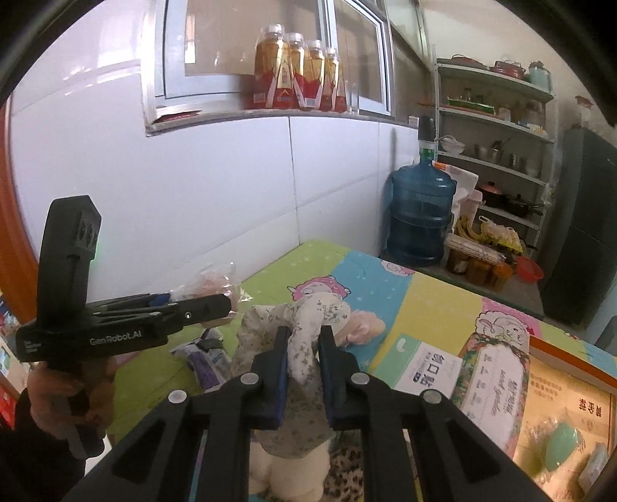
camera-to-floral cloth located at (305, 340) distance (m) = 0.104
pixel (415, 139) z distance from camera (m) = 1.038
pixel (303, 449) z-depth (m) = 0.091
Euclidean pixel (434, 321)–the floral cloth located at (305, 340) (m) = 0.255
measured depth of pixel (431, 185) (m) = 0.748
